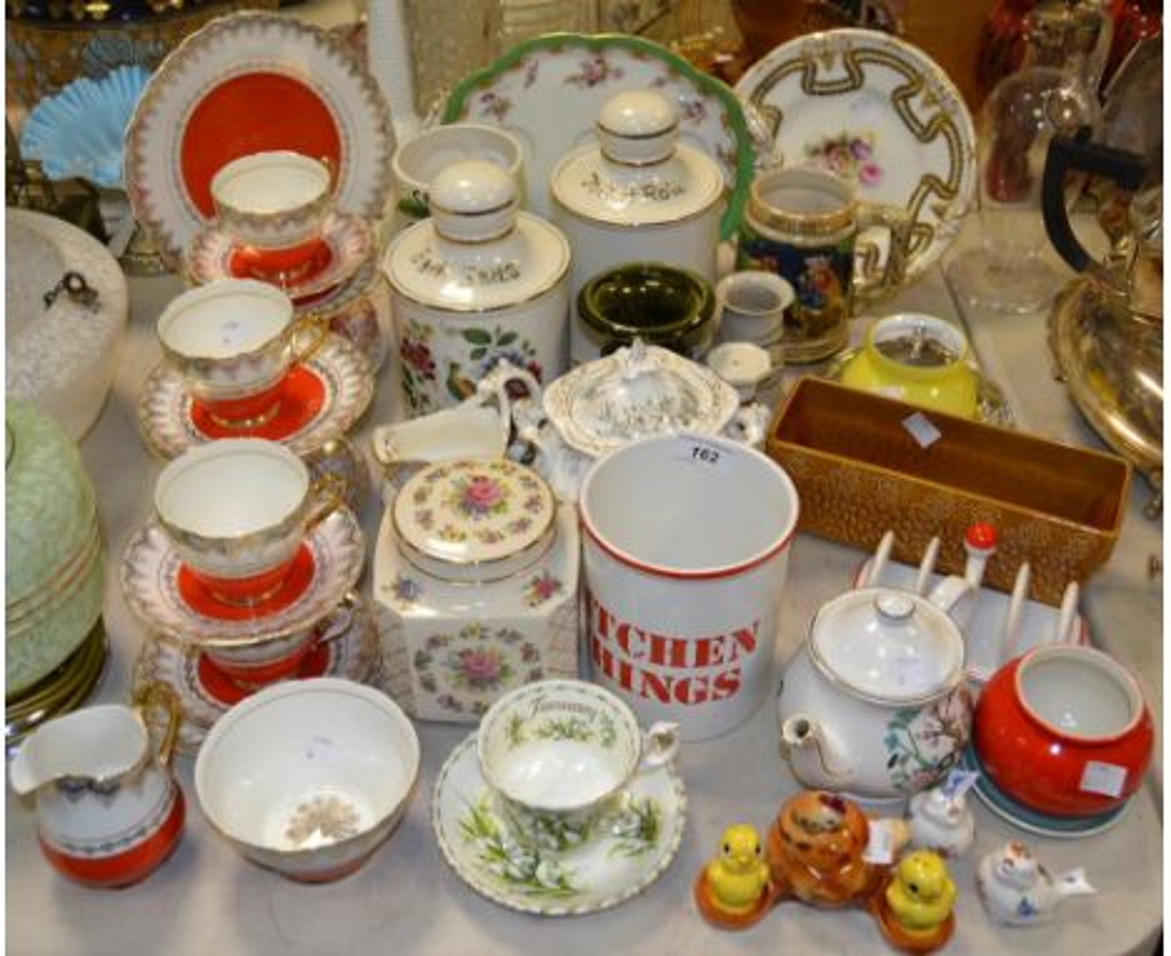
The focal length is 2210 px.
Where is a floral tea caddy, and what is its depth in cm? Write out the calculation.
Position in the image: (476, 586)
Edges: (459, 722), (491, 459)
Size in pixels = sqrt((491 - 459)^2 + (722 - 459)^2) = 265 px
Real size ≈ 14.7 cm
Distance from the camera = focal length * real size / size in pixels = 2210 * 14.7 / 265 = 122.6 cm
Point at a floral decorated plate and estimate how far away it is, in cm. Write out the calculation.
Position in the image: (579, 91)
Edges: (461, 83), (749, 131)
Size in pixels = sqrt((749 - 461)^2 + (131 - 83)^2) = 292 px
Real size ≈ 19.8 cm
Distance from the camera = focal length * real size / size in pixels = 2210 * 19.8 / 292 = 149.9 cm
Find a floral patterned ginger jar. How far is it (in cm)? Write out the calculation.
Position in the image: (636, 198)
Edges: (591, 359), (661, 93)
Size in pixels = sqrt((661 - 591)^2 + (359 - 93)^2) = 275 px
Real size ≈ 17.5 cm
Distance from the camera = focal length * real size / size in pixels = 2210 * 17.5 / 275 = 140.6 cm
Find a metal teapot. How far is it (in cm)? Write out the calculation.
Position in the image: (1109, 306)
Edges: (1084, 136), (1149, 516)
Size in pixels = sqrt((1149 - 1084)^2 + (516 - 136)^2) = 386 px
Real size ≈ 24.7 cm
Distance from the camera = focal length * real size / size in pixels = 2210 * 24.7 / 386 = 141.4 cm
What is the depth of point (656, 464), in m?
1.277
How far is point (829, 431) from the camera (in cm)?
139.0
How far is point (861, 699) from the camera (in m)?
1.176
